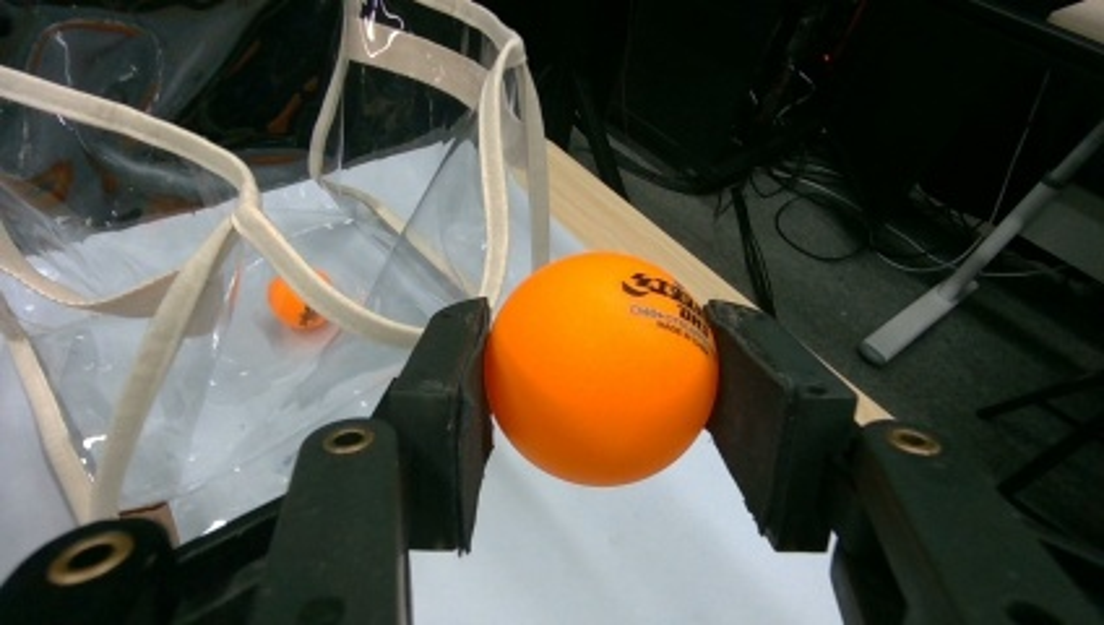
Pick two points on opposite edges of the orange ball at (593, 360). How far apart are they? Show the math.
Real span ≈ 3.6 cm
Edge pixels: (520, 287), (683, 450)
Apparent span = √((683 − 520)² + (450 − 287)²) = 231 px
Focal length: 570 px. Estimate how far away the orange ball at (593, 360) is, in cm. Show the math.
Depth = focal length × real span ÷ apparent span = 570 × 3.6 ÷ 231 = 8.9 cm
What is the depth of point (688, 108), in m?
1.553
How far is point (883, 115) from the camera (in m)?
1.483
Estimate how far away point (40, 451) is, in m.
0.299
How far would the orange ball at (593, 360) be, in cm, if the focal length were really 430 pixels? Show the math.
Depth = focal length × real span ÷ apparent span = 430 × 3.6 ÷ 231 = 6.7 cm
